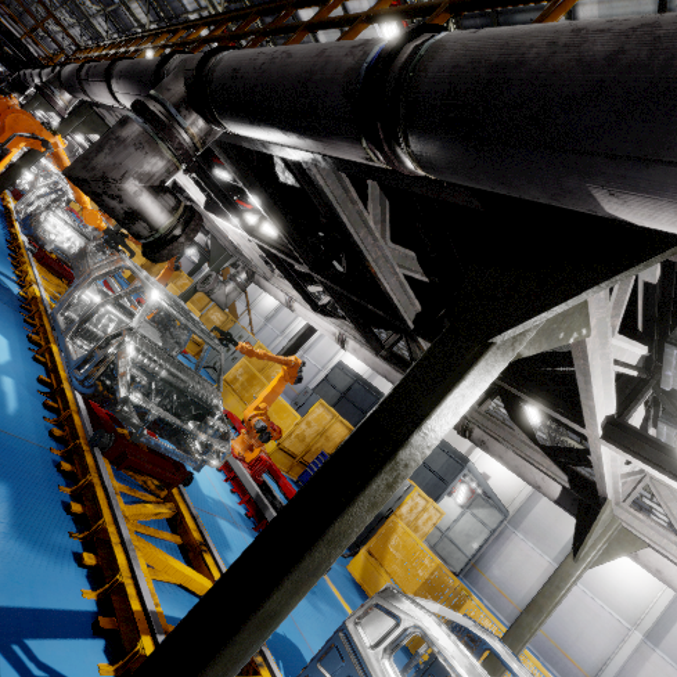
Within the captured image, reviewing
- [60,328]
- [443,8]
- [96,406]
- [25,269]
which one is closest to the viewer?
[443,8]

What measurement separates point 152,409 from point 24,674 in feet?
9.03

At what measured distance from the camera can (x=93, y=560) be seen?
3674 mm

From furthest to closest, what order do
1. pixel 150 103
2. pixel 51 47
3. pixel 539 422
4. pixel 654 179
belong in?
pixel 51 47 → pixel 539 422 → pixel 150 103 → pixel 654 179

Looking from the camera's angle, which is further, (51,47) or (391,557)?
(51,47)

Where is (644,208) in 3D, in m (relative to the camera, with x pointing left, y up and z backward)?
(-0.81, 0.34, -1.13)

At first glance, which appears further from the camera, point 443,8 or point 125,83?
point 125,83

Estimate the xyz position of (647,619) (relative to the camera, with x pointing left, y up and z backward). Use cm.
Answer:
(-1449, -1320, -1835)

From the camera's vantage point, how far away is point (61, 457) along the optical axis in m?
4.85

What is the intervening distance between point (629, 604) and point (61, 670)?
83.1 feet

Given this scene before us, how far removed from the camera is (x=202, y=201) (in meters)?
8.87

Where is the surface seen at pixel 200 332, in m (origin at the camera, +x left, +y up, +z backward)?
(2.01, 0.04, -6.83)

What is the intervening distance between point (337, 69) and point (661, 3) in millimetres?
6643

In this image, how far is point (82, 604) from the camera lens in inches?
129

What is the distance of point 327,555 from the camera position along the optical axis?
1.40m

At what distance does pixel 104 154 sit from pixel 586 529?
5451 millimetres

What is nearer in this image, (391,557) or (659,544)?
(659,544)

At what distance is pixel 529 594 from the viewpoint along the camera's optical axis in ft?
70.7

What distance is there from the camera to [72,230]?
11959mm

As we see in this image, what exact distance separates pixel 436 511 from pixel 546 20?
9.85 metres

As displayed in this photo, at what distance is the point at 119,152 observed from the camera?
3.46 metres

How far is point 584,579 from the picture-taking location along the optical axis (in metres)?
20.7

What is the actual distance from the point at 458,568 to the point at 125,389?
22.9 m
